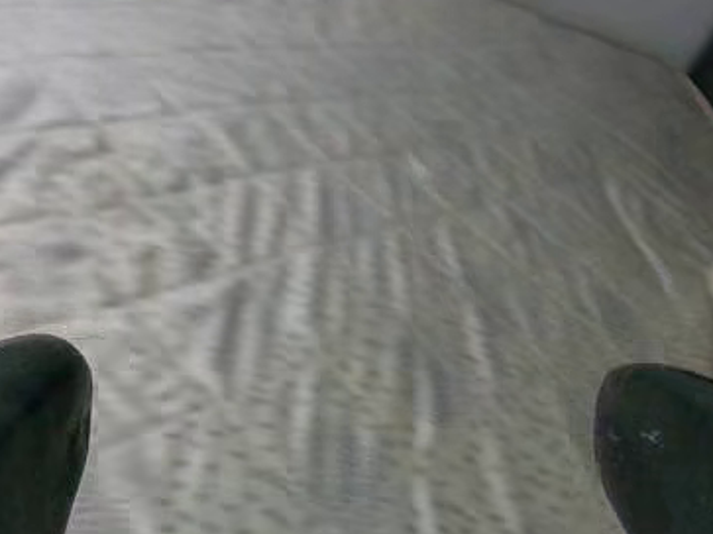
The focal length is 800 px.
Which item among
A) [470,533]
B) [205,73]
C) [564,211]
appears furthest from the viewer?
[564,211]

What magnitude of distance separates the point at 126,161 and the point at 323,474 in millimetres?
314

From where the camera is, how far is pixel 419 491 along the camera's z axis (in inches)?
20.23

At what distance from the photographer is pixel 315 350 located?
0.573 metres

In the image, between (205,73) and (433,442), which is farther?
(205,73)

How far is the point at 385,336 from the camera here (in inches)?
24.41

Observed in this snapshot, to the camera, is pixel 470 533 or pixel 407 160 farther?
pixel 407 160

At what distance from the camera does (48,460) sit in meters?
0.082

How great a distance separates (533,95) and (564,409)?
62.4 centimetres

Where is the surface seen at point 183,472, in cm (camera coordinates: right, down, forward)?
(-10.0, 11.9, 44.7)

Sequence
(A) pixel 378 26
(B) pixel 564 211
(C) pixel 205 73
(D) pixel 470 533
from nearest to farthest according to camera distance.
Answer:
(D) pixel 470 533, (C) pixel 205 73, (B) pixel 564 211, (A) pixel 378 26

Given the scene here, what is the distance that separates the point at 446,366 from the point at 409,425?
0.084 metres

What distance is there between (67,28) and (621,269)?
0.618 metres

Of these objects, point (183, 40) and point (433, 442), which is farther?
point (183, 40)

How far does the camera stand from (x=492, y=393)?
2.046ft

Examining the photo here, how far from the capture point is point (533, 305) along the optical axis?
2.462 ft

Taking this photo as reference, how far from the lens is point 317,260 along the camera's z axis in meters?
0.658

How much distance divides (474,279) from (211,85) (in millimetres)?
321

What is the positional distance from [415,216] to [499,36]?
2.033ft

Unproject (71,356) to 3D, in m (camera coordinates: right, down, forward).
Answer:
(-0.034, 0.011, 0.094)

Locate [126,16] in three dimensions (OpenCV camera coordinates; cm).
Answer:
(-23.7, -25.7, 83.3)

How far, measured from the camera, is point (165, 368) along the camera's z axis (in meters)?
0.500

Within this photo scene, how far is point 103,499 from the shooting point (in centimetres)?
41.2
